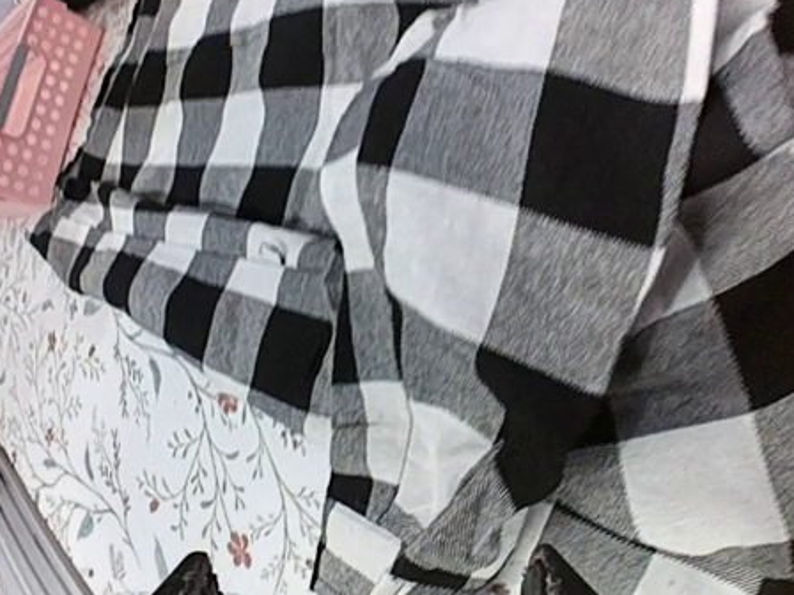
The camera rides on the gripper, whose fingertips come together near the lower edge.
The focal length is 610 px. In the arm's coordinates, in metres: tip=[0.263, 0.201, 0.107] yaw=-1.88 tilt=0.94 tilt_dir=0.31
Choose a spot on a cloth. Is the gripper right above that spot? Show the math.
Cloth: at (461, 158)
Where the gripper would land: (565, 508)
Offset right in the picture ≈ -0.008 m
Offset up in the picture ≈ 0.101 m
Picture right, in the arm's axes = (cos(yaw), sin(yaw)) = (cos(-1.88), sin(-1.88)) = (-0.304, -0.953)
Picture up, in the arm's axes = (-sin(yaw), cos(yaw)) = (0.953, -0.304)
Move = offset right * picture right + offset up * picture up = -0.008 * (-0.304, -0.953) + 0.101 * (0.953, -0.304) = (0.099, -0.023) m
New position = tip + move = (0.263, 0.201) + (0.099, -0.023) = (0.362, 0.178) m
Length of the move = sqrt(0.099^2 + (-0.023)^2) = 0.102 m
Lined up (within 0.02 m)? 0.102 >= 0.02, so no
